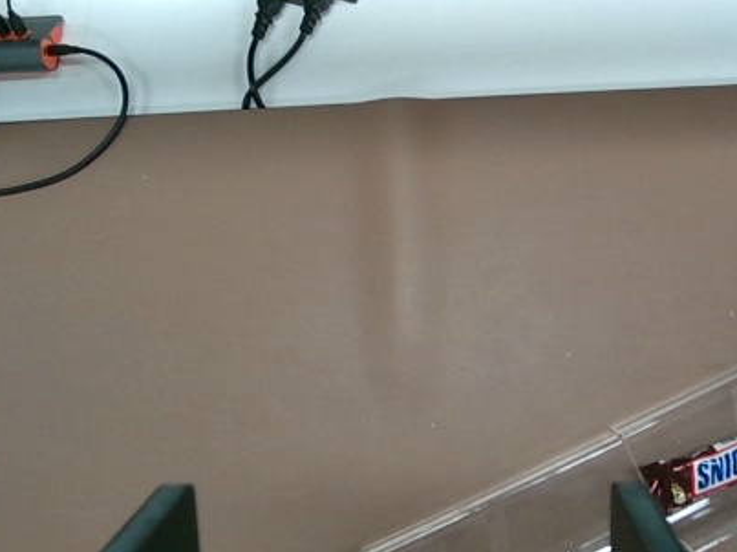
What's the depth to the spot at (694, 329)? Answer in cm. 56.9
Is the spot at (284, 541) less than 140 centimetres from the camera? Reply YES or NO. YES
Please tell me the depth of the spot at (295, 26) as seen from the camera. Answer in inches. 25.4
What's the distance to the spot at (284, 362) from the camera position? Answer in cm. 60.5
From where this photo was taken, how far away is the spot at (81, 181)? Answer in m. 0.673
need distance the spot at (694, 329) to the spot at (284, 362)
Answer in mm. 335
